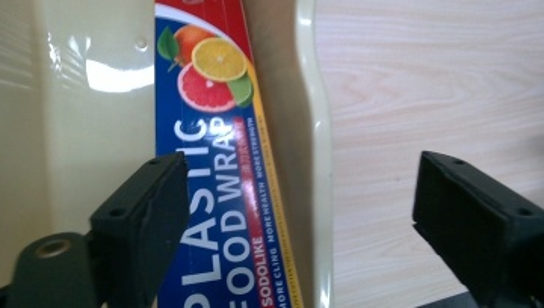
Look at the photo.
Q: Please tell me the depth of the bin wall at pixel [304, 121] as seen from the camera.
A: 0.142 m
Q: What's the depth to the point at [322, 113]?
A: 0.140 m
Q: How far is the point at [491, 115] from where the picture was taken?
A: 0.383 m
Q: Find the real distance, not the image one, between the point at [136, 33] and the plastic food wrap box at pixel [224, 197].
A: 0.177 m
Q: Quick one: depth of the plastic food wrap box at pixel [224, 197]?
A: 0.143 m
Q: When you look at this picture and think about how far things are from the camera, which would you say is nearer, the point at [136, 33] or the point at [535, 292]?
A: the point at [535, 292]
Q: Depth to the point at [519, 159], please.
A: 0.405 m
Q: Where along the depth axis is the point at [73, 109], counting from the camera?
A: 0.240 m
